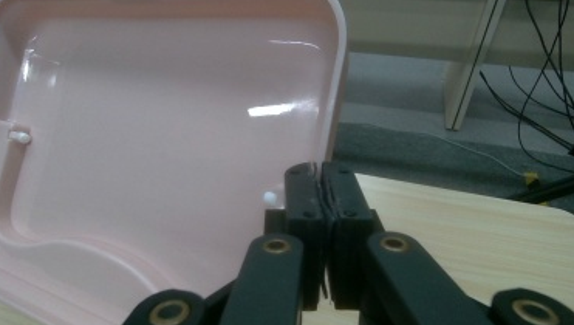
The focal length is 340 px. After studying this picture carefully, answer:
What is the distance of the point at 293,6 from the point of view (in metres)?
0.155

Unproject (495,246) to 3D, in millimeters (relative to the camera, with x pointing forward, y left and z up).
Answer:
(326, -204, -83)

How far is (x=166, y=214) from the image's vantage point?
0.173 metres

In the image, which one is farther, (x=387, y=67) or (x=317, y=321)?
(x=387, y=67)

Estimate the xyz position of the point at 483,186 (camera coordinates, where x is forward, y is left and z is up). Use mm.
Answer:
(1234, -724, -89)

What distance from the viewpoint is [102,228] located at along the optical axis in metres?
0.181

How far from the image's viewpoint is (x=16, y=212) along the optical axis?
197 millimetres

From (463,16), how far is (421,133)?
0.484 meters

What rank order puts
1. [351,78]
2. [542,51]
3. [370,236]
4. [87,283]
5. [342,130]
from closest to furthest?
1. [370,236]
2. [87,283]
3. [542,51]
4. [342,130]
5. [351,78]

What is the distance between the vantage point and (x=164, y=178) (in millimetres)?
176

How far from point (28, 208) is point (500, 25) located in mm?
1423

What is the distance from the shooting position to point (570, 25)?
3.564ft

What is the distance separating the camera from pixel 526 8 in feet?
3.659

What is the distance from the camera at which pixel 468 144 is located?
1408 mm

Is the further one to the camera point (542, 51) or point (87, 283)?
point (542, 51)

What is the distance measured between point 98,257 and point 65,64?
0.117 meters

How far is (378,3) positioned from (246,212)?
4.347 feet

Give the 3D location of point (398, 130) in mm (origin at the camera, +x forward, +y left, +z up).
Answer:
(1501, -496, 141)

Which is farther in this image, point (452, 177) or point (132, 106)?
point (452, 177)

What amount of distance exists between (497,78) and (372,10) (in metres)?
0.889

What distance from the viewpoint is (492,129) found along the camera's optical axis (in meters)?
1.473

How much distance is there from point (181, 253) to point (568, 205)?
4.565 ft

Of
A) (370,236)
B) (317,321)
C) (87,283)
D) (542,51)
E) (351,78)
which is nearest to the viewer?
(370,236)
